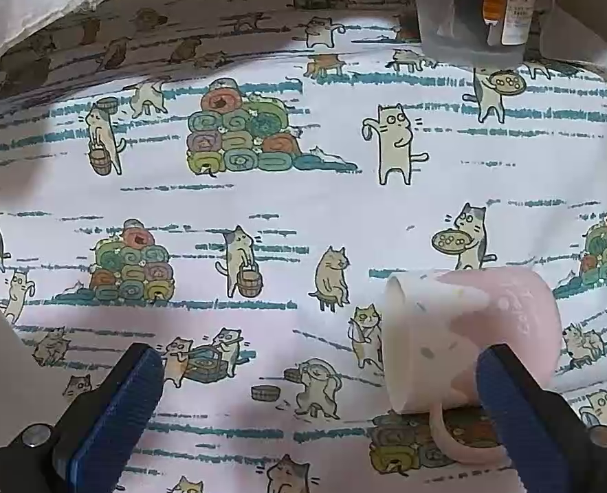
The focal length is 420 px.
the spot at pixel (422, 256) observed depth (inches):
10.7
depth difference (the spot at pixel (374, 217) farther than the spot at pixel (583, 431)) (inches):
8.1
distance from camera to the spot at pixel (595, 40) (inches):
9.5
